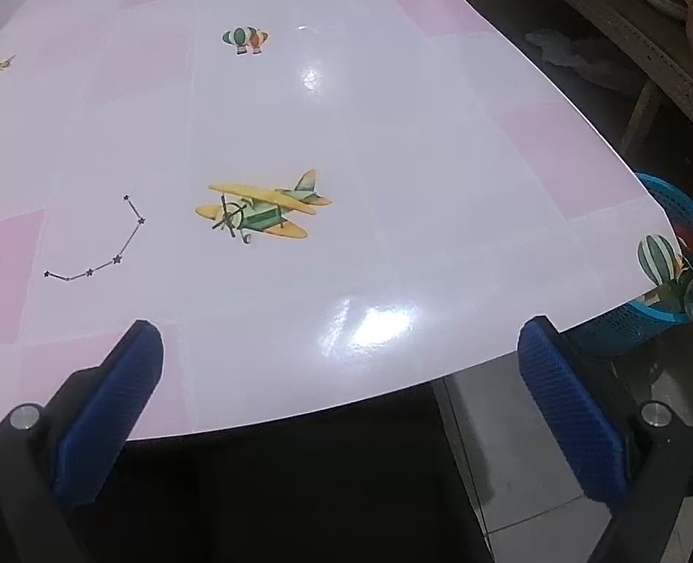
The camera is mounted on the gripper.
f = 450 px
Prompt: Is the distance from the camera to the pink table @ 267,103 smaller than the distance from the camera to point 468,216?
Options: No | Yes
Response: No

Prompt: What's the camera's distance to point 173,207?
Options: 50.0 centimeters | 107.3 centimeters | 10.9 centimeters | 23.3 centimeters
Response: 23.3 centimeters

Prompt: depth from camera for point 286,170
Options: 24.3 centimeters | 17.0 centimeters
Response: 24.3 centimeters

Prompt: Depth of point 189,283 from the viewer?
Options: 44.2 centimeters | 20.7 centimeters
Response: 20.7 centimeters

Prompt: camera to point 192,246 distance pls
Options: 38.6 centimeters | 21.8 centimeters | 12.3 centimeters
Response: 21.8 centimeters

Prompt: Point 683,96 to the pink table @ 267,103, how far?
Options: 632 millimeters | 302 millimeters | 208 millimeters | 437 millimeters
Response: 632 millimeters

